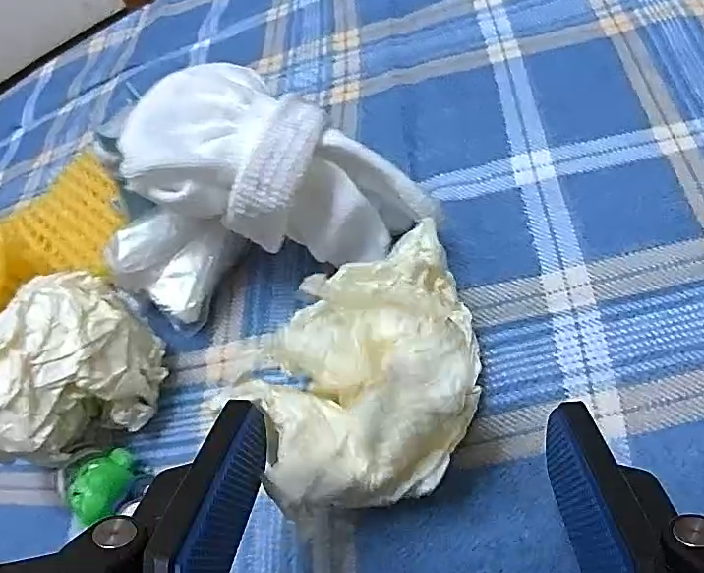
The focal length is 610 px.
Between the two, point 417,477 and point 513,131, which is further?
point 513,131

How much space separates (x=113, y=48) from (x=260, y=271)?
25.6 centimetres

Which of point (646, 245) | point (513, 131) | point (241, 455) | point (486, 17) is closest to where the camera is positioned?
point (241, 455)

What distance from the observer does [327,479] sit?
4.79 inches

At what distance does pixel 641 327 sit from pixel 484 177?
0.234 feet

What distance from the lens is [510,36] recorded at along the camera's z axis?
0.222 metres

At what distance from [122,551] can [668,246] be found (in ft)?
0.485

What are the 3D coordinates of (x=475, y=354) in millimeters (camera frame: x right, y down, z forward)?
(27, 15, 133)

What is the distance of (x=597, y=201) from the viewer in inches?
6.56

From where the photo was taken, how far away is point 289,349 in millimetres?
142

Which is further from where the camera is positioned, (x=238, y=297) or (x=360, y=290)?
(x=238, y=297)

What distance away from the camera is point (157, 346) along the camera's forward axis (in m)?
0.181

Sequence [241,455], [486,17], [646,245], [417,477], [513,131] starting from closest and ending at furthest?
[241,455] < [417,477] < [646,245] < [513,131] < [486,17]

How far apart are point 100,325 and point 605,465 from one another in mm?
133

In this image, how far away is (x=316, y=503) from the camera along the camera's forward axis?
12.5cm

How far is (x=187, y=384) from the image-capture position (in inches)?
7.24

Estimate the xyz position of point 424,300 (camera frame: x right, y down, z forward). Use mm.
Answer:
(16, 3, 135)

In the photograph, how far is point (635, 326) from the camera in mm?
141

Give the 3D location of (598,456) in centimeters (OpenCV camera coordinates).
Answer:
(4.0, 2.9, 9.2)

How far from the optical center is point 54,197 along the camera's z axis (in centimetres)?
25.2

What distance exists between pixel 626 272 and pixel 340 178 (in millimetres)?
81

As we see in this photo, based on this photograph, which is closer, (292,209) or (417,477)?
(417,477)

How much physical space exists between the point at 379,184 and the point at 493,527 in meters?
0.090
